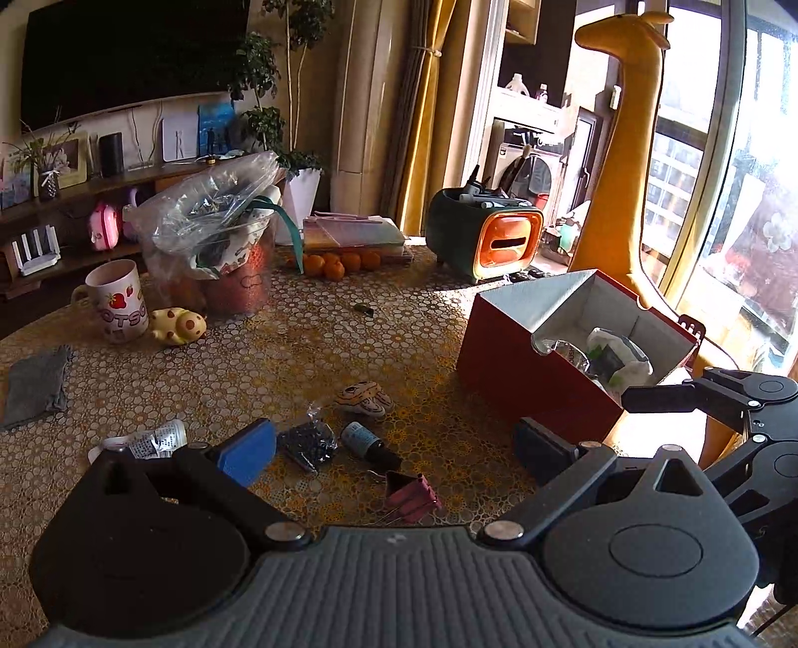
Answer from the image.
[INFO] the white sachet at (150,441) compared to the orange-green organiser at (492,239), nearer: white sachet
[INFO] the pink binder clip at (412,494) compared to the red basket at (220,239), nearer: pink binder clip
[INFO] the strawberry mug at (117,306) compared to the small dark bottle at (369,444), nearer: small dark bottle
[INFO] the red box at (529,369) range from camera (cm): 36.3
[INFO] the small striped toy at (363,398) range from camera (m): 0.371
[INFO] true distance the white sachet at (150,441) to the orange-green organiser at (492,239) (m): 0.588
